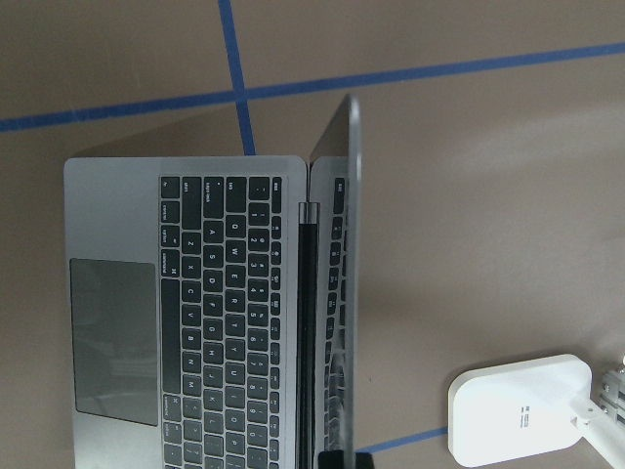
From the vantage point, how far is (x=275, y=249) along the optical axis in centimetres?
30.7

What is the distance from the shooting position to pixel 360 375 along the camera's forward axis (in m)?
0.482

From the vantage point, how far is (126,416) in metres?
0.353

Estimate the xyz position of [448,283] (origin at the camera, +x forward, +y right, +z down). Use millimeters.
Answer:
(473, 142, 50)

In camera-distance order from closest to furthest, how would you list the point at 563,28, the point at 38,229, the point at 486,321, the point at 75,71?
the point at 75,71 → the point at 38,229 → the point at 563,28 → the point at 486,321

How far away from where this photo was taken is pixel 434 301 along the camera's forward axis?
0.475 m

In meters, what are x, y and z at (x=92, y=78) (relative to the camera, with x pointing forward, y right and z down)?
(0.369, -0.180, -0.129)

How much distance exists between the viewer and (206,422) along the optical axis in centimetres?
33.5

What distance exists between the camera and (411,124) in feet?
1.391

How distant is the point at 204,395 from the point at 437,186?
0.930ft

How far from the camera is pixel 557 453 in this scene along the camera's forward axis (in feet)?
1.811

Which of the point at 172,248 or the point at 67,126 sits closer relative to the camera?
the point at 172,248

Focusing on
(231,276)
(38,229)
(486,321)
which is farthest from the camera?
(486,321)

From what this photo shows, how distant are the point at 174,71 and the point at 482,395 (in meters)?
0.451

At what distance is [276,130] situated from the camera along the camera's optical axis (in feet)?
1.326

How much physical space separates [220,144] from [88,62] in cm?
12.1

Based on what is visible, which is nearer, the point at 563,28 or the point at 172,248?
the point at 172,248

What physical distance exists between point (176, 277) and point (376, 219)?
0.661 ft

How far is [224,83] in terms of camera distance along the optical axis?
38.7 centimetres

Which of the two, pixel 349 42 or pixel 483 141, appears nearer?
pixel 349 42

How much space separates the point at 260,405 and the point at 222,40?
29.2 cm

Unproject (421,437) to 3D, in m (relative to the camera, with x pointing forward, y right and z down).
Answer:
(0.514, 0.123, 0.228)

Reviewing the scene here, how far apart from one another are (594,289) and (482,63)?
284 millimetres
